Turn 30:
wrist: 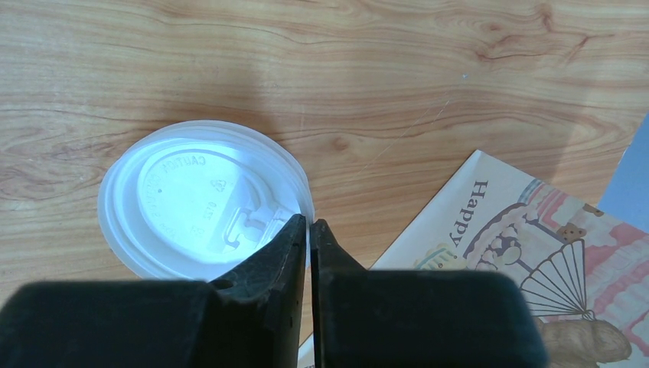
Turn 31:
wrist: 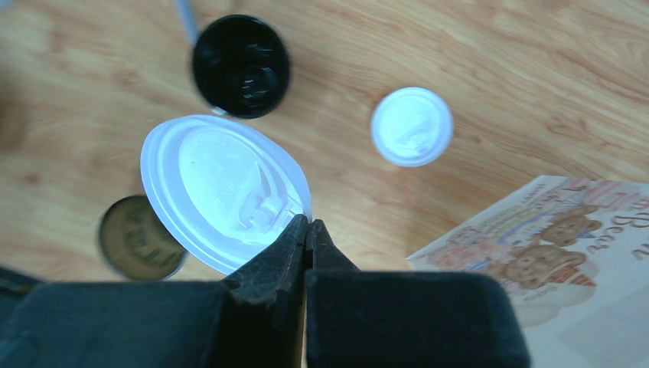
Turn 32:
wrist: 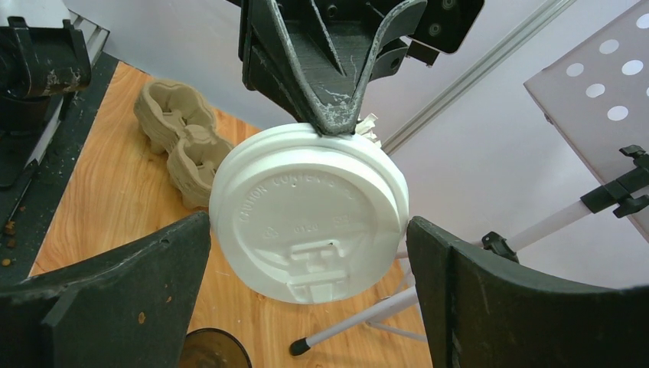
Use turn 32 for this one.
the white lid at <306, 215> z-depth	13.3 cm.
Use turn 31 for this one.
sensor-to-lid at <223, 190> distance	17.0 cm.
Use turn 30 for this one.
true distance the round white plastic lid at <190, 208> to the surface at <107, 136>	4.8 cm.
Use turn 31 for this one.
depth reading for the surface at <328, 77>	40.2 cm.
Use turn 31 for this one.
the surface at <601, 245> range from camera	26.1 cm.
